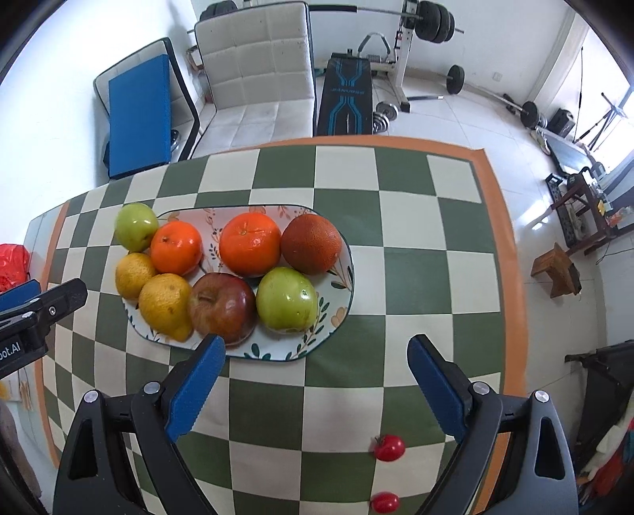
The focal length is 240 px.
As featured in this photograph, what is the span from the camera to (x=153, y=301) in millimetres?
188

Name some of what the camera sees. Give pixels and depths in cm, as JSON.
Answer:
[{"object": "plate", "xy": [317, 343], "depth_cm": 21.0}, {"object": "bench", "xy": [344, 96], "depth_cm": 113.2}]

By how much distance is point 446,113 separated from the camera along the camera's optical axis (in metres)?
1.333

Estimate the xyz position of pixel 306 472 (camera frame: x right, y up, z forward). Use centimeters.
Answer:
(-0.9, -21.9, 19.5)

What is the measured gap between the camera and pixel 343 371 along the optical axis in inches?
9.00

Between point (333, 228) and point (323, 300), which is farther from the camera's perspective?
point (323, 300)

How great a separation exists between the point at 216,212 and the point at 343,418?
0.859 ft

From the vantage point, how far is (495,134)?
4.217 ft

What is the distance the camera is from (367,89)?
1.132 m

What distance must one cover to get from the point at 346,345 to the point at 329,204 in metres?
0.161

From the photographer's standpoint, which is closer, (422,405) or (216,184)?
(422,405)

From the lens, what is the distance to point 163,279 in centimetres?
20.0

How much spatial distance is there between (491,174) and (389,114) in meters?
1.218

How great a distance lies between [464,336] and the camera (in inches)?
9.06

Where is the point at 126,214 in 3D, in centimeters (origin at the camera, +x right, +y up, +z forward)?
(-21.0, 6.2, 20.9)

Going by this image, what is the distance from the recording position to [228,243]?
215 mm

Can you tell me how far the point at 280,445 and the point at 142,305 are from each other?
199mm

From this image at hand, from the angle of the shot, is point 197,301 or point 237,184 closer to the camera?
point 197,301
